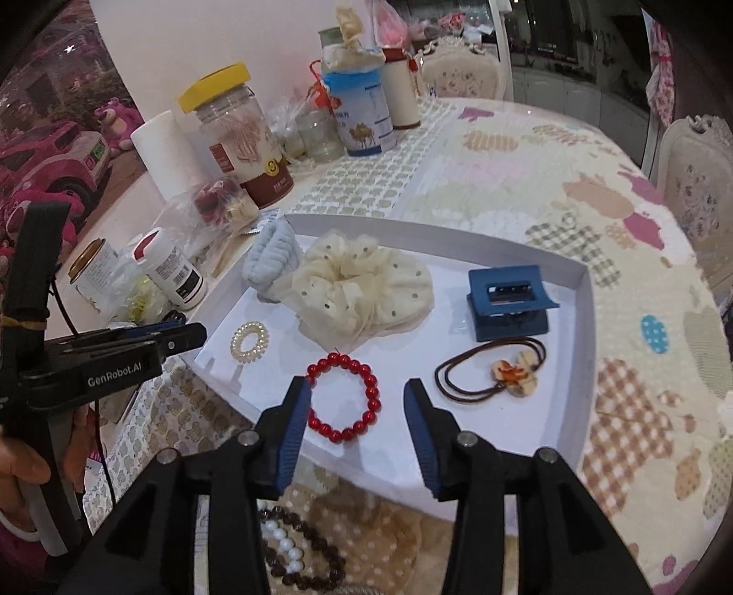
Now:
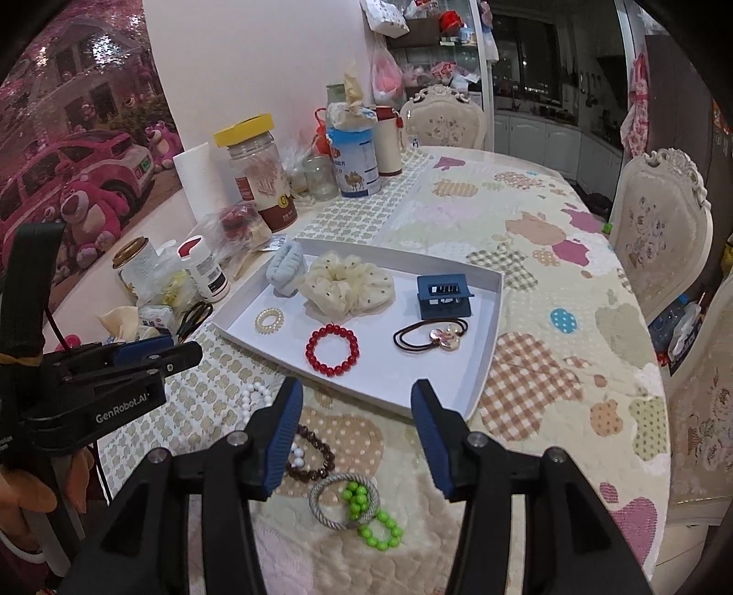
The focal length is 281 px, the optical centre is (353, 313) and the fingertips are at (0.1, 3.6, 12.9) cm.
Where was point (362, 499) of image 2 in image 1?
out of view
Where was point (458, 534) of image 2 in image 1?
out of view
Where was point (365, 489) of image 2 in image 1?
out of view
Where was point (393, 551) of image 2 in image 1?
out of view
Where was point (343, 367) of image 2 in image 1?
[356, 429]
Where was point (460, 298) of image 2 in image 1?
[538, 308]
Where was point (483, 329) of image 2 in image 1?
[565, 353]
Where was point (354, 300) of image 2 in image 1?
[370, 312]
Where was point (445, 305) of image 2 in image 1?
[513, 319]
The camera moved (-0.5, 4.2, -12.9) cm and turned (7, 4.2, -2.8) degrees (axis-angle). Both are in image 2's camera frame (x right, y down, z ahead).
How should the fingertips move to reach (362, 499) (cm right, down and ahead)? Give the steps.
Same point in image 1: out of view, so can't triangulate
Depth by eye ≈ 19.3 cm
Right of the camera ≈ 0.8 cm
Down from the camera ≈ 15.2 cm
Offset = (right, down, depth) − fingertips = (0.8, 15.2, 19.3) − (0.1, 3.6, 12.9) = (0.7, 11.6, 6.4) cm
Would the fingertips close on that exact spot? no
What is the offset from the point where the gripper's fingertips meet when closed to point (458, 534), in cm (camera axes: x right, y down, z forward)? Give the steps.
Same point in image 1: out of view, so can't triangulate
Depth by eye ≈ 16.4 cm
Right of the camera ≈ 8.6 cm
Down from the camera ≈ 18.1 cm
Offset = (right, down, depth) − fingertips = (8.6, 18.1, 16.4) − (0.1, 3.6, 12.9) = (8.5, 14.5, 3.5) cm
Would the fingertips close on that exact spot? no
